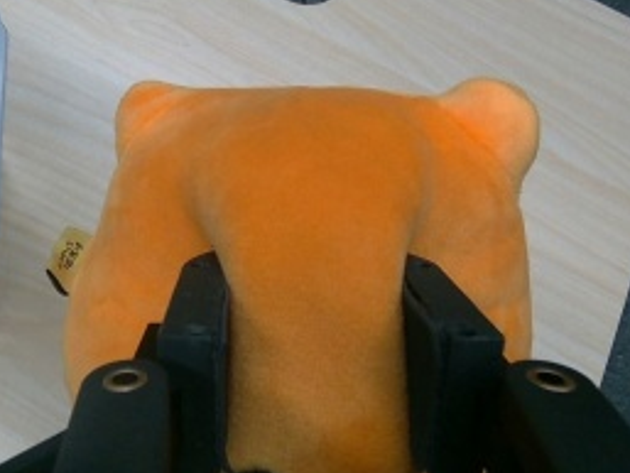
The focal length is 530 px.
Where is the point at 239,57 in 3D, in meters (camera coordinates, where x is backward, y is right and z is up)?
(-0.312, -0.045, 0.104)

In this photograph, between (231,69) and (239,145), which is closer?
(239,145)

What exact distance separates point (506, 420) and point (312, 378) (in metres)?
0.028

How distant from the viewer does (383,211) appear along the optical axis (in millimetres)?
91

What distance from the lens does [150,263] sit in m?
0.103

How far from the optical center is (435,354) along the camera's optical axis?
0.076 meters

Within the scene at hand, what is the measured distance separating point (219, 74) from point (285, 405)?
0.849 ft

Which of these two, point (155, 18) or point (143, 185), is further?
point (155, 18)

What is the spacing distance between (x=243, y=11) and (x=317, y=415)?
0.965 ft

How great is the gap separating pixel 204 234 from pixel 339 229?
0.027 m

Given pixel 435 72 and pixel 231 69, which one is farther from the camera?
pixel 435 72

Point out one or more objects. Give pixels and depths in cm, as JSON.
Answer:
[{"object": "orange plush toy", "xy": [317, 243], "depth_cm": 8.6}]

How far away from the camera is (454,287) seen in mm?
89

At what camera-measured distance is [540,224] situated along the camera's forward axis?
0.317 m

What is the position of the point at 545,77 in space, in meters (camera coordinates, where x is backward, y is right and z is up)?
(-0.350, 0.142, 0.099)

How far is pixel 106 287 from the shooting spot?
4.13 inches

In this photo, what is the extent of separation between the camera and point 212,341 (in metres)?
0.071

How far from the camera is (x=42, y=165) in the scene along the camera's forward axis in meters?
0.269
